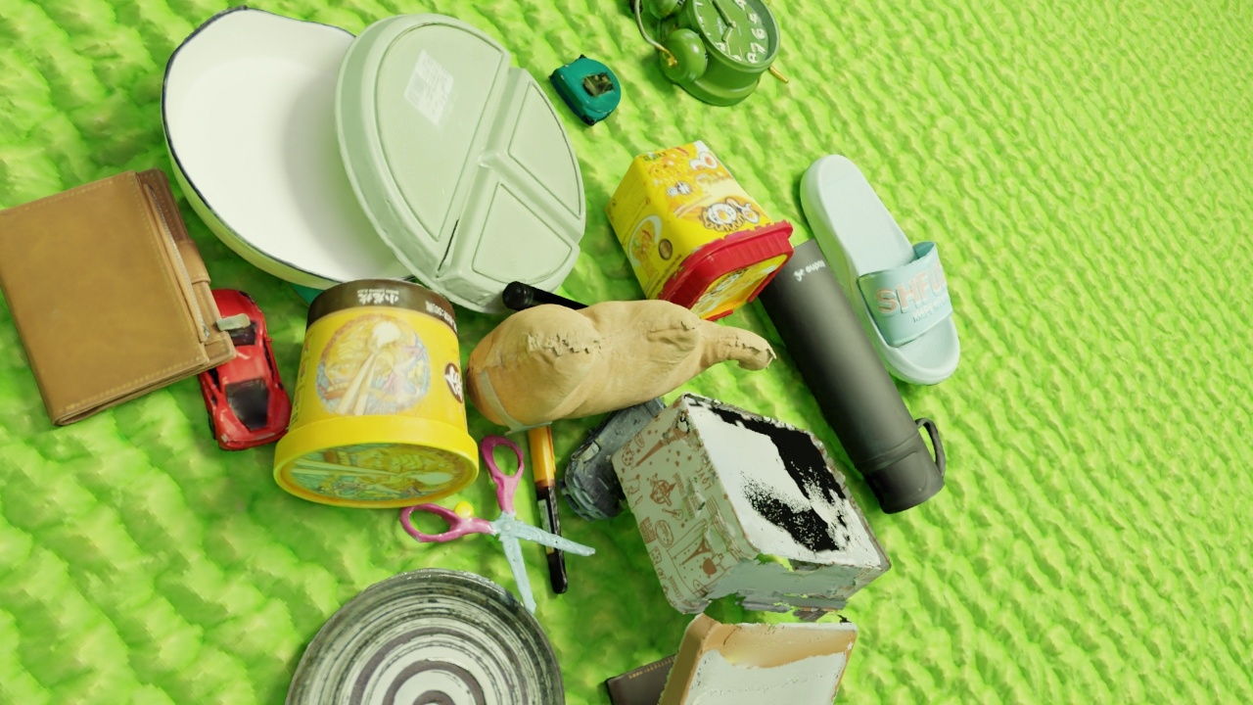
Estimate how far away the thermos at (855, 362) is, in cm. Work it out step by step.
Opposite edges: (782, 268), (928, 499)
True span across the line of sight ≈ 24.2 cm
Span in the image = √((928 - 782)² + (499 - 268)²) = 273 px
Focal length ≈ 900 px
Distance = focal length × true span / span in the image = 900 × 24.2 / 273 = 79.8 cm
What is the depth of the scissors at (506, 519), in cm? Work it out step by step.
Opposite edges: (486, 435), (589, 555)
True span across the line of sight ≈ 10.8 cm
Span in the image = √((589 - 486)² + (555 - 435)²) = 158 px
Distance = focal length × true span / span in the image = 900 × 10.8 / 158 = 61.5 cm
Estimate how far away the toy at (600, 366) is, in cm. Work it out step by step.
Opposite edges: (472, 401), (767, 341)
True span across the line of sight ≈ 21.2 cm
Span in the image = √((767 - 472)² + (401 - 341)²) = 301 px
Distance = focal length × true span / span in the image = 900 × 21.2 / 301 = 63.4 cm
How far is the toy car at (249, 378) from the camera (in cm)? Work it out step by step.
Opposite edges: (216, 288), (256, 447)
True span across the line of sight ≈ 10.2 cm
Span in the image = √((256 - 216)² + (447 - 288)²) = 164 px
Distance = focal length × true span / span in the image = 900 × 10.2 / 164 = 56.0 cm
